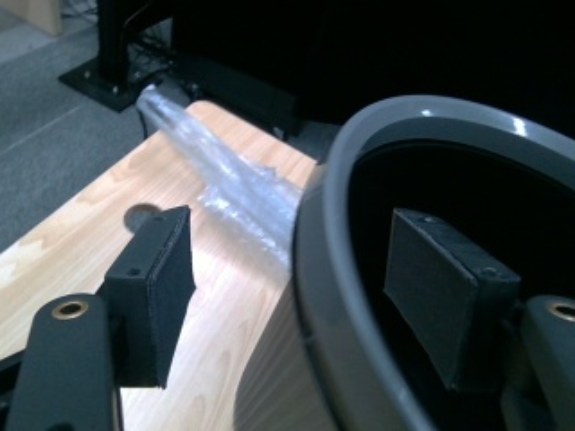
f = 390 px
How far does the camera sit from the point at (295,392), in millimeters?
186 mm
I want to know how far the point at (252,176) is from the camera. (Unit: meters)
0.478 m
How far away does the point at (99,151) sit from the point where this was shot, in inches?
51.6 in
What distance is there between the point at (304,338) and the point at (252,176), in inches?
14.1 in
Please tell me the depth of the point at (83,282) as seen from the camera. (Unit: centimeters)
38.5 cm
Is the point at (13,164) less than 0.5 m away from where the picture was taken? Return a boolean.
false
